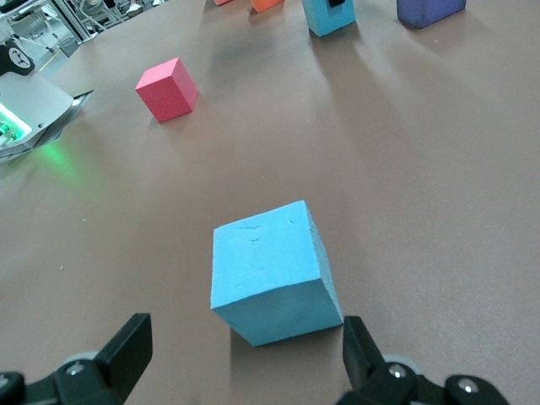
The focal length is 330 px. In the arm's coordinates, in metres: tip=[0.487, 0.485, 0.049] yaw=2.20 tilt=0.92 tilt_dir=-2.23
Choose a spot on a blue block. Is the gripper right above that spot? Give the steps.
Blue block: at (420, 13)
Spot straight below the gripper: (287, 358)
Offset right in the image ≈ 0.196 m
Offset up in the image ≈ 0.362 m
Image right, in the arm's axes = (cos(yaw), sin(yaw)) = (cos(2.20), sin(2.20)) = (-0.589, 0.808)
Image up, in the arm's axes = (-sin(yaw), cos(yaw)) = (-0.808, -0.589)
Move = offset right × image right + offset up × image up = 0.196 × (-0.589, 0.808) + 0.362 × (-0.808, -0.589) = (-0.408, -0.055) m
New position = tip + move = (0.487, 0.485) + (-0.408, -0.055) = (0.079, 0.430) m
Distance to move = √((-0.408)² + (-0.055)²) = 0.412 m
Lined up (within 0.02 m)? 0.412 ≥ 0.02, so no
